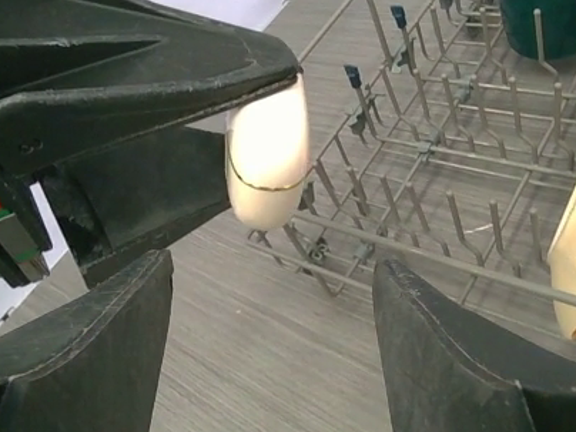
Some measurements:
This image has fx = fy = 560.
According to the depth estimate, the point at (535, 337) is 38.8 centimetres from the camera.
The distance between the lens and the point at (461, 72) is 57.1 centimetres.
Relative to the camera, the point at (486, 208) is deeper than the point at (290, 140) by 31.6 centimetres.
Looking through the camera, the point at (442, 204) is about 48.4 centimetres away.
